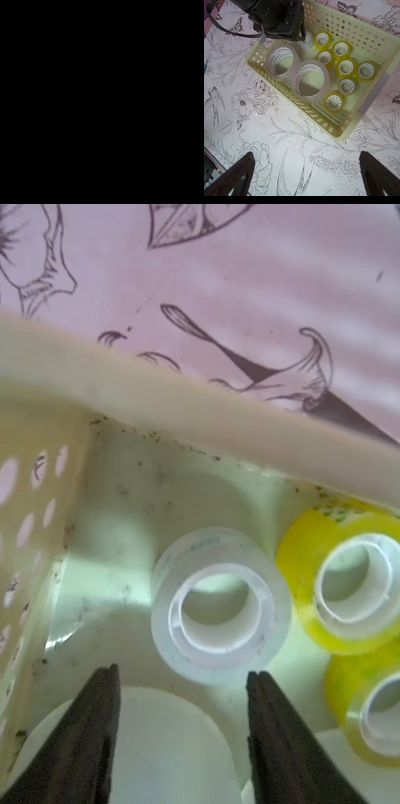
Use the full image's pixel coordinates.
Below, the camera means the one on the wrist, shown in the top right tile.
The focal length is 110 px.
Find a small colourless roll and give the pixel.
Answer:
[307, 45]

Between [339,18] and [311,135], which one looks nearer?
[339,18]

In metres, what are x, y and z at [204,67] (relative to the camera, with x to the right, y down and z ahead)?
(-0.383, -0.113, 0.452)

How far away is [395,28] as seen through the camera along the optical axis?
26.8 cm

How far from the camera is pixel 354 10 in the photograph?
307 millimetres

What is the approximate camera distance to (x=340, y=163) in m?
0.26

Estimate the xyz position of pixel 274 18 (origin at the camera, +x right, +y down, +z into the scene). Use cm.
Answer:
(-4.8, -13.0, 19.5)

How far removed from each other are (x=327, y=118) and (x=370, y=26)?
20.6 cm

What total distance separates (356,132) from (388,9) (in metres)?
0.31

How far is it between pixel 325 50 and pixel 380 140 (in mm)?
246

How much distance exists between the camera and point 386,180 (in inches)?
2.51

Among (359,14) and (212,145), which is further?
(212,145)

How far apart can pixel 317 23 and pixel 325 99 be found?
0.20m

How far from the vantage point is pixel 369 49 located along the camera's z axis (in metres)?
0.25

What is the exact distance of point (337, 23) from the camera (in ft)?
0.84

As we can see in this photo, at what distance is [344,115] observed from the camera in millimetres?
271

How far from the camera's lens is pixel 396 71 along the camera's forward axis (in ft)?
0.83

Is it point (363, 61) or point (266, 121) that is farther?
point (266, 121)
